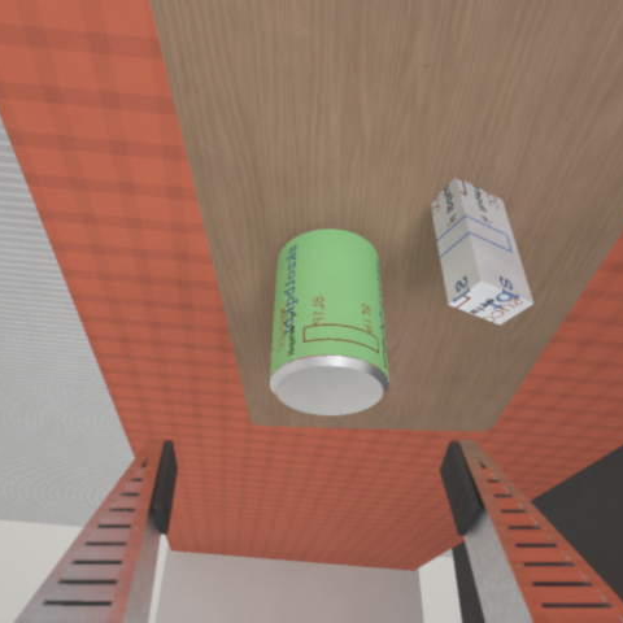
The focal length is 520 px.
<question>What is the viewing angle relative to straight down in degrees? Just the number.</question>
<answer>54</answer>
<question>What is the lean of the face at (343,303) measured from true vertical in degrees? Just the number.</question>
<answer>0</answer>
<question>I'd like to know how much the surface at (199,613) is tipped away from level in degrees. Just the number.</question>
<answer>90</answer>
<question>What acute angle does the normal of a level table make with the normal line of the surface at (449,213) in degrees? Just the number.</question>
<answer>90</answer>
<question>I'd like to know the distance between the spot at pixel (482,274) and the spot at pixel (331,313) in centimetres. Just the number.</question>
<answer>8.6</answer>
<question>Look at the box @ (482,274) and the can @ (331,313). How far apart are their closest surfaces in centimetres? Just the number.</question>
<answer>4.8</answer>
